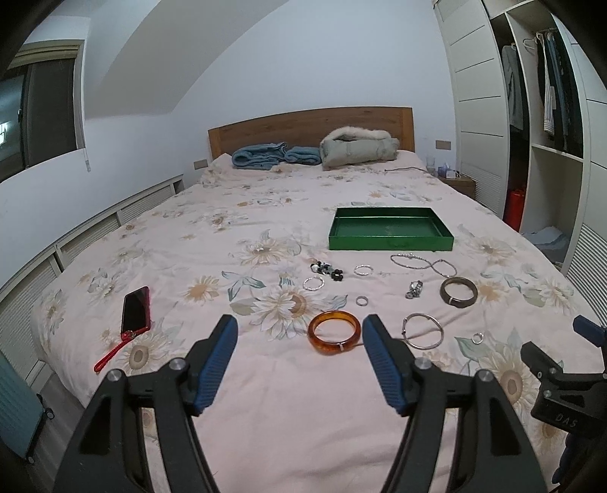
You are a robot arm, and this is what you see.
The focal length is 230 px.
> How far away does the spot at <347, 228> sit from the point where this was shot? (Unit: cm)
64 centimetres from the camera.
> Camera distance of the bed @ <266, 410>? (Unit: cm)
It's 23 centimetres away.
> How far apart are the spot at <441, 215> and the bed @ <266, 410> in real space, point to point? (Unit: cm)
My estimate is 72 centimetres.
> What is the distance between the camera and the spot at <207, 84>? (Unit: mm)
Its depth is about 1685 millimetres.
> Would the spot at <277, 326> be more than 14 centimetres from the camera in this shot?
Yes.
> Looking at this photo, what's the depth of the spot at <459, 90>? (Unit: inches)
It's 51 inches away.
